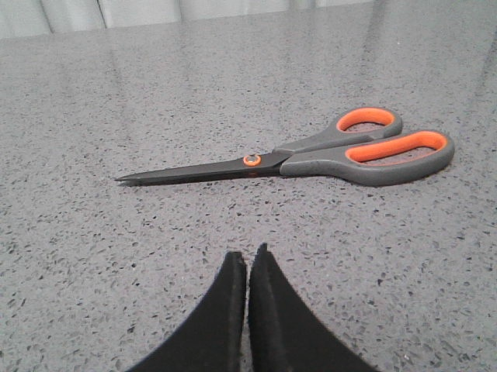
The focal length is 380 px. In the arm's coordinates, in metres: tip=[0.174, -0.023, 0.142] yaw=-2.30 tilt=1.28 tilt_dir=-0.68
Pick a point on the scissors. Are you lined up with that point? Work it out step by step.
Scissors: at (311, 155)
Spot straight below the gripper: (260, 352)
Offset right in the picture: about 0.033 m
Offset up in the picture: about 0.117 m
Picture right, in the arm's axes = (cos(yaw), sin(yaw)) = (cos(-2.30), sin(-2.30)) = (-0.666, -0.746)
Picture up, in the arm's axes = (-sin(yaw), cos(yaw)) = (0.746, -0.666)
Move = offset right * picture right + offset up * picture up = 0.033 * (-0.666, -0.746) + 0.117 * (0.746, -0.666) = (0.065, -0.103) m
Target = tip + move = (0.174, -0.023) + (0.065, -0.103) = (0.239, -0.126) m
Distance to move = sqrt(0.065^2 + (-0.103)^2) = 0.122 m
Lined up (within 0.02 m)? 0.122 >= 0.02, so no
